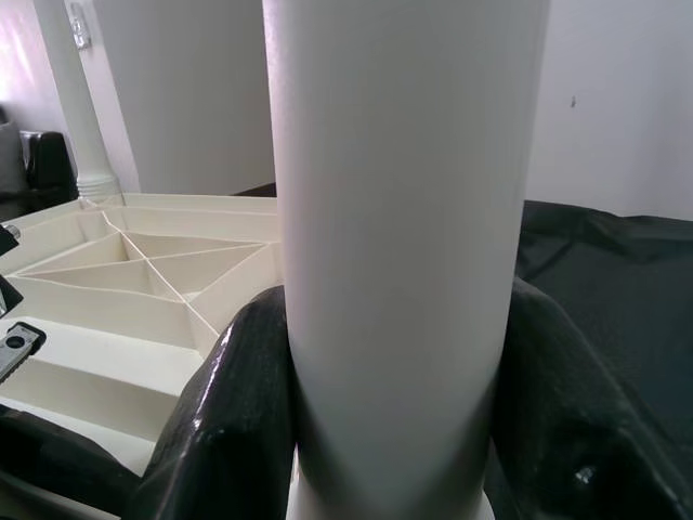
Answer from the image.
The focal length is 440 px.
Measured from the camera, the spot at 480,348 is 6.1 cm away.
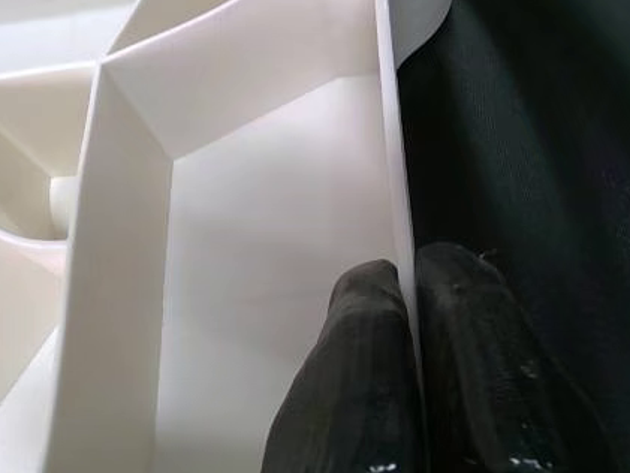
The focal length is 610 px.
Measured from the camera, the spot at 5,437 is 14.0 cm away.
